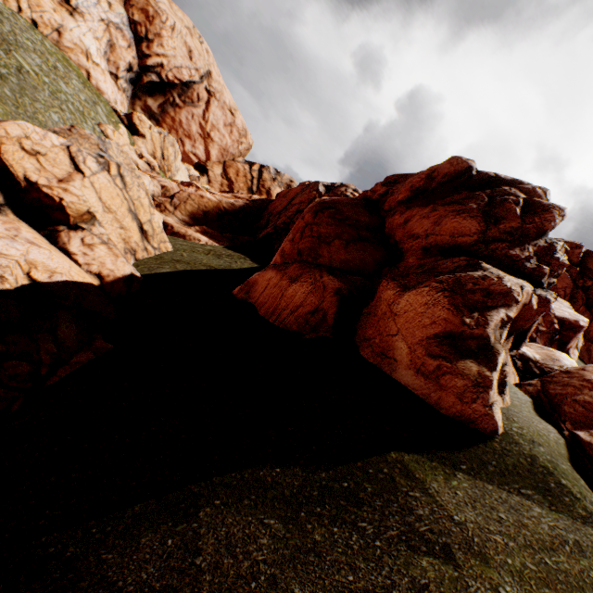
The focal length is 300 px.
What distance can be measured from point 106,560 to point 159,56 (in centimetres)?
5895

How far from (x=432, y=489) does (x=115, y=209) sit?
20.2 metres

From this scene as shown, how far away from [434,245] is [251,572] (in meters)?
8.76

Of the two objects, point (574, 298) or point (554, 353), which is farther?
point (574, 298)

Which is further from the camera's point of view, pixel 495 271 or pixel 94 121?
pixel 94 121

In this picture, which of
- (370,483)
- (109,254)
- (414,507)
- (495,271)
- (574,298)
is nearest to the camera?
(414,507)

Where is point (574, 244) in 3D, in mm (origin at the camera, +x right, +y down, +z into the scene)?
(36301, -6825, 38656)

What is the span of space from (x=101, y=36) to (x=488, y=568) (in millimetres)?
58349

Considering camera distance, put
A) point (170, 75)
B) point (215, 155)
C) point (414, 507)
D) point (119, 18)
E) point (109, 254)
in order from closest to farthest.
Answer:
point (414, 507) → point (109, 254) → point (119, 18) → point (170, 75) → point (215, 155)

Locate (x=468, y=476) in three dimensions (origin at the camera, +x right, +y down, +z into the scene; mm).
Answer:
(2518, 2640, 4344)

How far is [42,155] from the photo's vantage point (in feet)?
47.8

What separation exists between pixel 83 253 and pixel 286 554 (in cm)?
1640

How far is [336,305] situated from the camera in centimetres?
1022

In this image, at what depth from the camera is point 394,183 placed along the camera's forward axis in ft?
41.0

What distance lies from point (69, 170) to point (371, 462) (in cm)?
1943

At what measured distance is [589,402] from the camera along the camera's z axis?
6.28 meters

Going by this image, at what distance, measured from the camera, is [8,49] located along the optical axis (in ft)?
81.7

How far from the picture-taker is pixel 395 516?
357 centimetres

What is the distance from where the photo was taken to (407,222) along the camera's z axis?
33.9 ft

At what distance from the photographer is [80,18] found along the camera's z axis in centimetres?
3562

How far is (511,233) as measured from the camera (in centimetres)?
820

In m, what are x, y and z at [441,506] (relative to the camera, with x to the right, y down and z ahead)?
(1.79, 2.59, 3.66)

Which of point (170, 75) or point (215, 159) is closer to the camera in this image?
point (170, 75)
